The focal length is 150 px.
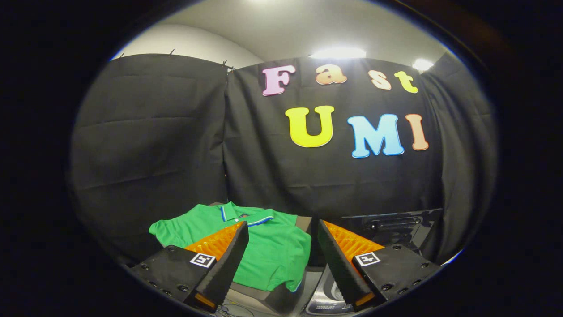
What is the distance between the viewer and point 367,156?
31.87 inches

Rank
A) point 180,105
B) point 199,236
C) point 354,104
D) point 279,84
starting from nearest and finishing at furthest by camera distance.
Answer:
point 199,236 → point 180,105 → point 354,104 → point 279,84

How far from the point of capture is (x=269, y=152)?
977 mm

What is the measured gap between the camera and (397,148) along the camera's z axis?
28.98 inches

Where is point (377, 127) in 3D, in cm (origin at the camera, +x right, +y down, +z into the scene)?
(61.9, -23.9, 79.1)

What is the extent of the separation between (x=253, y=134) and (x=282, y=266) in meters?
0.92

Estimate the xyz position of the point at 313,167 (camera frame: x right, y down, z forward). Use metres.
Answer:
(0.206, 0.063, 0.916)

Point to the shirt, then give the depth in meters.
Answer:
[264, 249], 0.241 meters

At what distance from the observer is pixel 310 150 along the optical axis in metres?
0.93

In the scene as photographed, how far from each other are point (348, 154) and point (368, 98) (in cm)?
49.8

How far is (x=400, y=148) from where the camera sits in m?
0.73

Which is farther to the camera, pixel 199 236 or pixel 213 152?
pixel 213 152

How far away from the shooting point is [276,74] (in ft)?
3.27

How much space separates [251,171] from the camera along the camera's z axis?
1.00m

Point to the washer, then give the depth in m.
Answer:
[390, 226], 0.291 m

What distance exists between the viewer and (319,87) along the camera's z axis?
93.4 cm

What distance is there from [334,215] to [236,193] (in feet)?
2.33

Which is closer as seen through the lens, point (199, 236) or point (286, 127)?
point (199, 236)

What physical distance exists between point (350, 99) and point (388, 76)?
0.51 m
